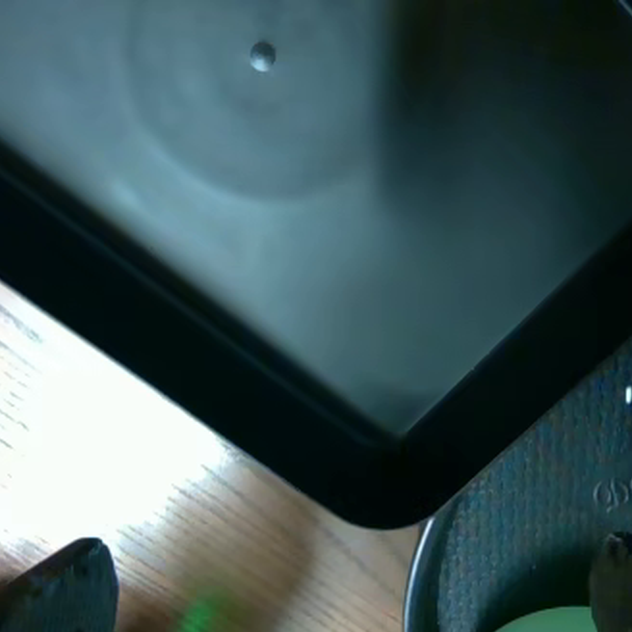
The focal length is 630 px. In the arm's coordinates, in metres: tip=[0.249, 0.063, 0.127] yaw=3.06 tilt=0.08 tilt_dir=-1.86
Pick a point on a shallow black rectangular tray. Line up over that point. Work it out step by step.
Shallow black rectangular tray: pixel (311, 212)
Going straight down, the gripper lands at: (348, 297)
Offset right in the image ~ -0.012 m
Offset up in the image ~ 0.030 m
Image right, in the arm's axes = (cos(yaw), sin(yaw)) = (cos(3.06), sin(3.06)) = (-0.997, 0.082)
Image up, in the arm's axes = (-sin(yaw), cos(yaw)) = (-0.082, -0.997)
Move = offset right * image right + offset up * image up = -0.012 * (-0.997, 0.082) + 0.030 * (-0.082, -0.997) = (0.010, -0.031) m
Target = tip + move = (0.249, 0.063) + (0.010, -0.031) = (0.259, 0.032) m
Distance to move = sqrt(0.010**2 + (-0.031)**2) = 0.033 m
Lined up before the move (within 0.02 m)? 0.033 >= 0.02, so no
